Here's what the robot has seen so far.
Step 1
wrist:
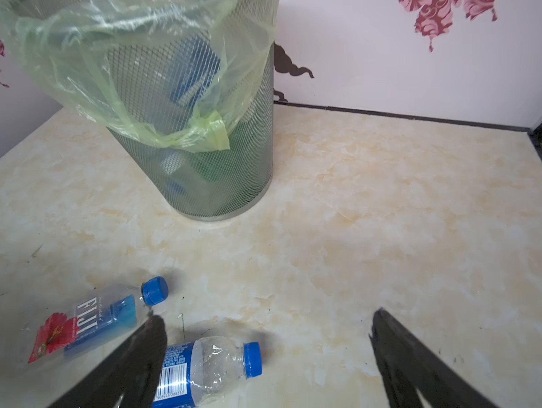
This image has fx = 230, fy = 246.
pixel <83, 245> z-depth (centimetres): 38.0
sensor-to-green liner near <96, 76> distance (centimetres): 16.4
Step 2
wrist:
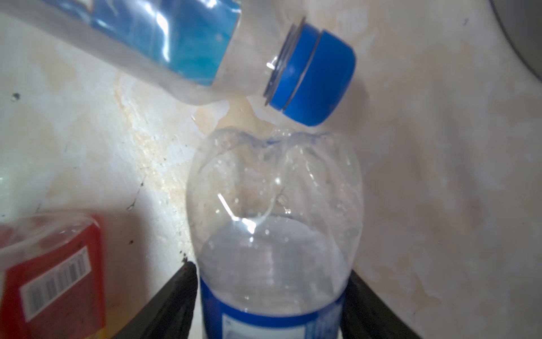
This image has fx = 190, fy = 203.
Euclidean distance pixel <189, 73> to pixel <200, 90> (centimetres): 0.9
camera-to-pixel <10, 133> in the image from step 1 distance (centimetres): 57.0
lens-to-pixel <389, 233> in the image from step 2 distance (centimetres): 11.5
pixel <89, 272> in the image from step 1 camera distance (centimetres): 35.4
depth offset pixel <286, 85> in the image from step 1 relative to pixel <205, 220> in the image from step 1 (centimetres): 17.8
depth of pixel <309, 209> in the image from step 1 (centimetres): 38.9
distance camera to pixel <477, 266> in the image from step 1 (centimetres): 32.3
